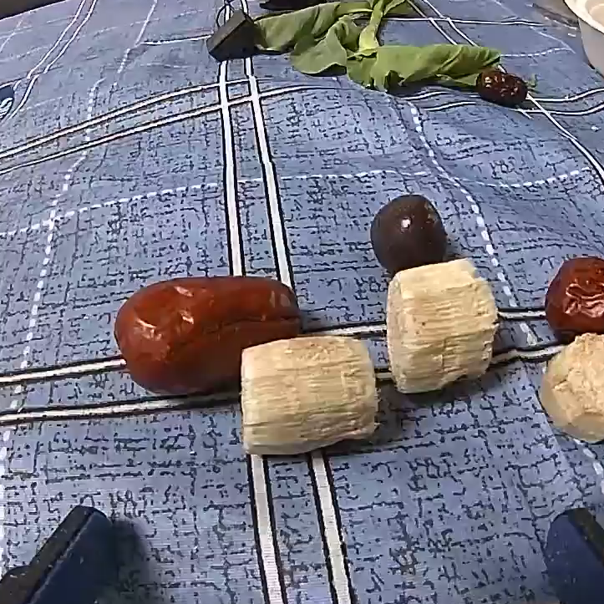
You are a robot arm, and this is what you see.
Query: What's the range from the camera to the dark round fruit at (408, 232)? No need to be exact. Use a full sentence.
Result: The estimated depth of the dark round fruit at (408, 232) from the camera is 0.15m.
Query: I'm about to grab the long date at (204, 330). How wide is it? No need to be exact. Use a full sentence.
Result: The span of the long date at (204, 330) from edge to edge is 0.03m.
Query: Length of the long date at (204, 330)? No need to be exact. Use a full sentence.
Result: In real life, the long date at (204, 330) is about 0.05m long.
